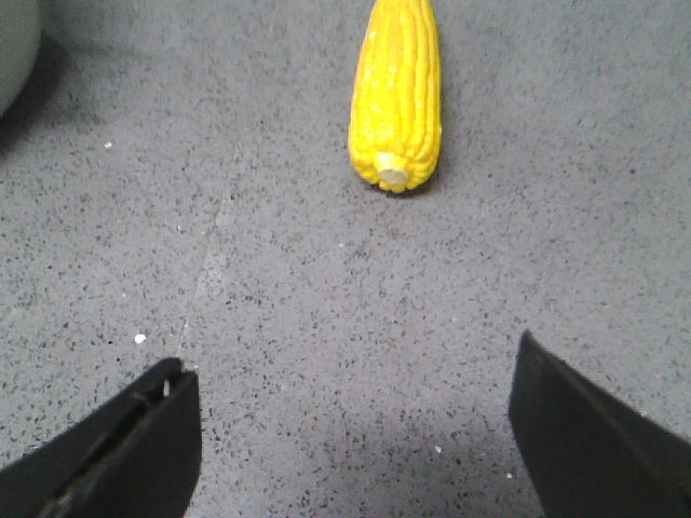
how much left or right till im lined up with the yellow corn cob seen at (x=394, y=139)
My estimate is 0.9 in right.

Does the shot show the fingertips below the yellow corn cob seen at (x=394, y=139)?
Yes.

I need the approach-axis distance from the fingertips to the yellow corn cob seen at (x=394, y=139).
About 7.1 in.

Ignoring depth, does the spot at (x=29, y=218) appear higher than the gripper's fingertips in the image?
Yes.

